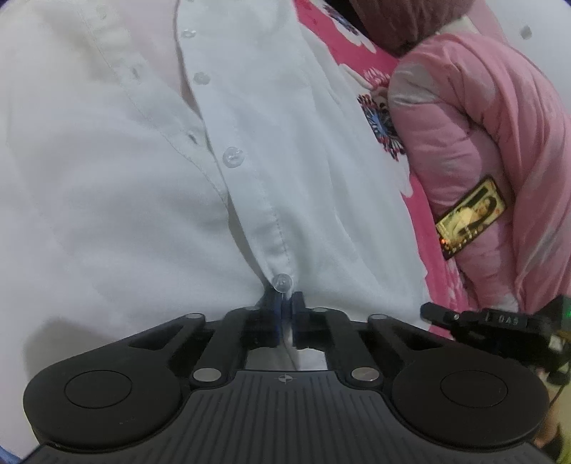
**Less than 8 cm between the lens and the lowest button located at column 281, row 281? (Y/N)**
N

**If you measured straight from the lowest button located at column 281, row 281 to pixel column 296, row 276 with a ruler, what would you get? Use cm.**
1.0 cm

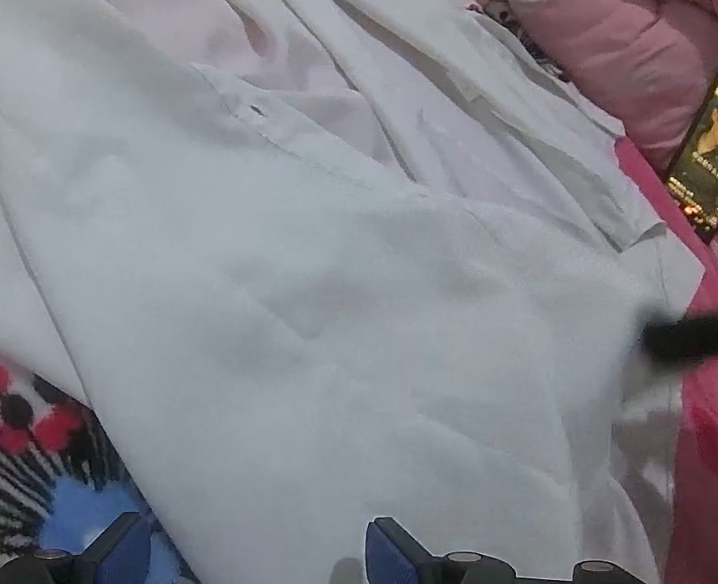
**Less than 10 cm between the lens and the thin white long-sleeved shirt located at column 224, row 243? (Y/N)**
N

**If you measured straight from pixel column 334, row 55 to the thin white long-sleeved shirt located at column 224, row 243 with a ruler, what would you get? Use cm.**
16.3 cm

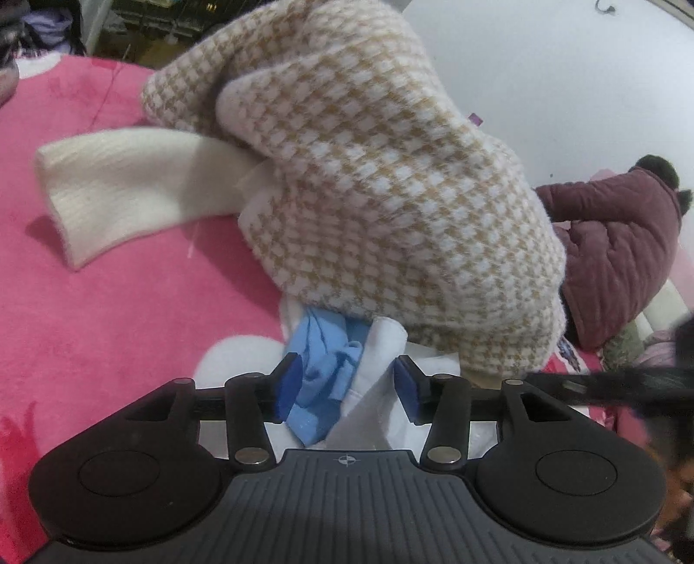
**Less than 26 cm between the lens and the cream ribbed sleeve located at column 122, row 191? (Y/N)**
Y

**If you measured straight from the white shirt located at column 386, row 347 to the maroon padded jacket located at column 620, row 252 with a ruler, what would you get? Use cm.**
78.6 cm

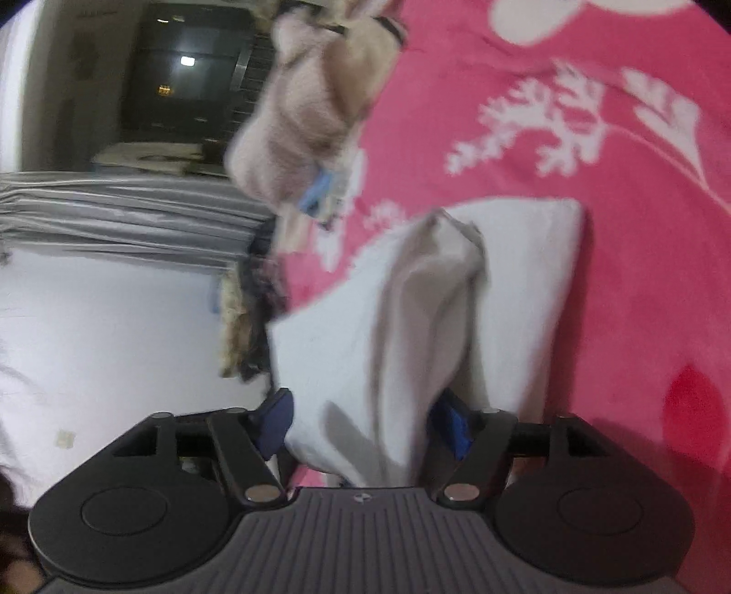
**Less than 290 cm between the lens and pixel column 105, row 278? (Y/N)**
Y

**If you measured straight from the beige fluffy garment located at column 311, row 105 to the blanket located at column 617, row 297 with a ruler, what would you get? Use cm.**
46.8 cm

